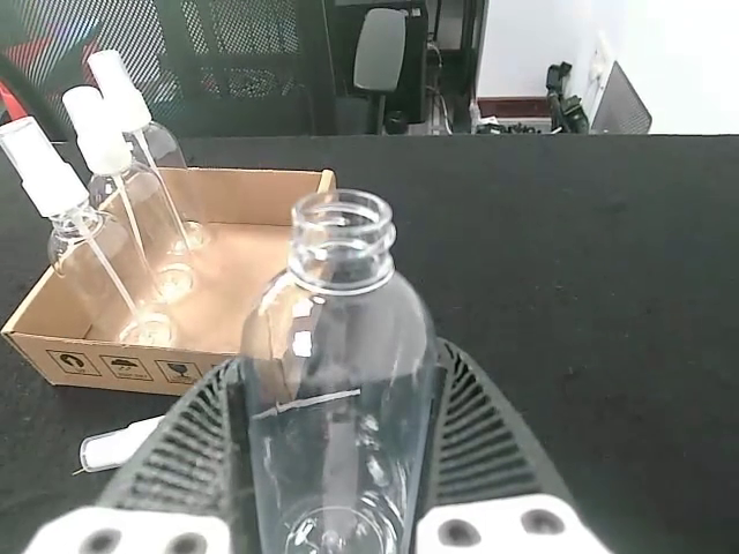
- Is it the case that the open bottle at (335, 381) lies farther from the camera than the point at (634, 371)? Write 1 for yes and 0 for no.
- 0
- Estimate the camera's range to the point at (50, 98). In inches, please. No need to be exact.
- About 26 in from the camera.
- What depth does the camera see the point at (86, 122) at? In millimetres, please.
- Approximately 265 mm.
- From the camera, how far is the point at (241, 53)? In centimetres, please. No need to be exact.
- The point at (241, 53) sits about 64 cm away.
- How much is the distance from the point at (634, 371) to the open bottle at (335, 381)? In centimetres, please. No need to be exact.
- roughly 24 cm
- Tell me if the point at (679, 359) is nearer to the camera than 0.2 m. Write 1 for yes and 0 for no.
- 0
